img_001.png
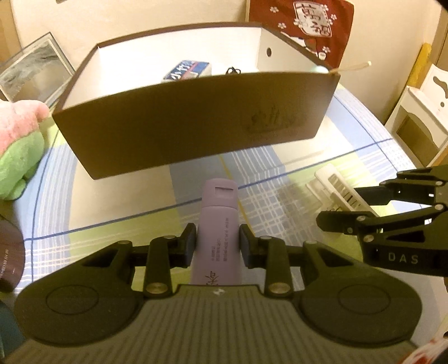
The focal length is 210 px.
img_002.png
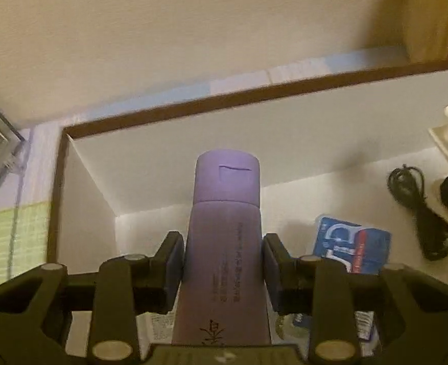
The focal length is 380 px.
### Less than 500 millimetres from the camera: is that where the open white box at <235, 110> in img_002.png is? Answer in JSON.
{"result": true}

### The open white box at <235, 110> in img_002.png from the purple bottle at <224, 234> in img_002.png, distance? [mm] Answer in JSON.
{"result_mm": 137}

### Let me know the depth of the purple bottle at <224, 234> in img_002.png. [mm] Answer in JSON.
{"result_mm": 136}

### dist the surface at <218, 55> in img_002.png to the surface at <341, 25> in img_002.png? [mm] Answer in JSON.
{"result_mm": 155}

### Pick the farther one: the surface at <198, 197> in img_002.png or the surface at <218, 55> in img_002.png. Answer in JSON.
{"result": "surface at <218, 55> in img_002.png"}

